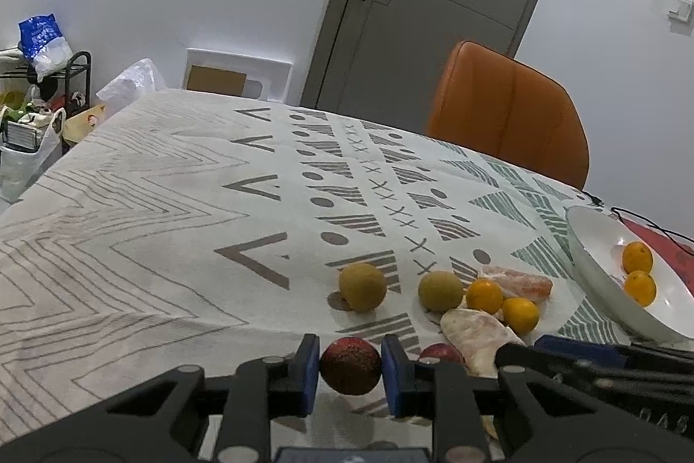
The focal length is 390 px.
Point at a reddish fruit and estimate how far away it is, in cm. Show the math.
Location: (351, 363)
Endpoints: (350, 337), (350, 395)
Span in the image = 395 − 337 = 58 px
Actual span ≈ 2.0 cm
Depth = focal length × actual span / span in the image = 390 × 2.0 / 58 = 13.4 cm
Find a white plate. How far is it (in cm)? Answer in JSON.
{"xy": [597, 238], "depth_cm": 38.8}
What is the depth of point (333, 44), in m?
1.459
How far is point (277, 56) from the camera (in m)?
1.459
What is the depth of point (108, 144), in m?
0.277
